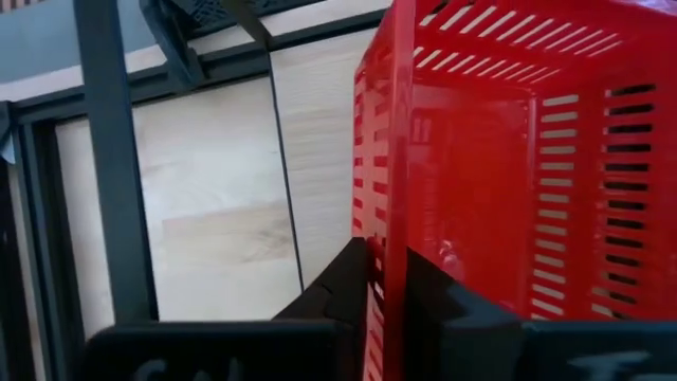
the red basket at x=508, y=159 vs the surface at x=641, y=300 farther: red basket at x=508, y=159
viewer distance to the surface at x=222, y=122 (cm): 26.6
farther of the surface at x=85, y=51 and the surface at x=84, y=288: surface at x=84, y=288
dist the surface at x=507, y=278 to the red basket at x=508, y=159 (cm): 6.4
